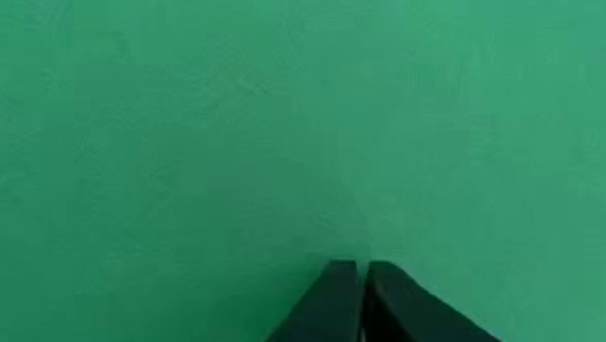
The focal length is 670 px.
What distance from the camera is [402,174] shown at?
11.0 centimetres

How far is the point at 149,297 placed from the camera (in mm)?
98

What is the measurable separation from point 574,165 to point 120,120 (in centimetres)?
7.9

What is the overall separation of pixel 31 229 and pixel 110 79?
2.4cm

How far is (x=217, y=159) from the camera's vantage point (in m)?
0.10

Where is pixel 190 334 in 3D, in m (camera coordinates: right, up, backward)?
(-0.017, -0.025, -0.100)

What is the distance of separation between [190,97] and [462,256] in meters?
0.05

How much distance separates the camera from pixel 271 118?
0.340ft

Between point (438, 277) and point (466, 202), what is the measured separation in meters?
0.01

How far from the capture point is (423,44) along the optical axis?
111 mm

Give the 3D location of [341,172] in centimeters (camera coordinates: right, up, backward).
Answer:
(0.6, 0.0, -10.7)

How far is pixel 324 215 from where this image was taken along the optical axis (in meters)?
0.11

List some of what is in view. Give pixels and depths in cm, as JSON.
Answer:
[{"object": "green sheet", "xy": [25, 46], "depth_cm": 9.3}]

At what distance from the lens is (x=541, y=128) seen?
0.387ft

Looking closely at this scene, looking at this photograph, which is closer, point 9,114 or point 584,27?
point 9,114

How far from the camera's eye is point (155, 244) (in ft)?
0.32
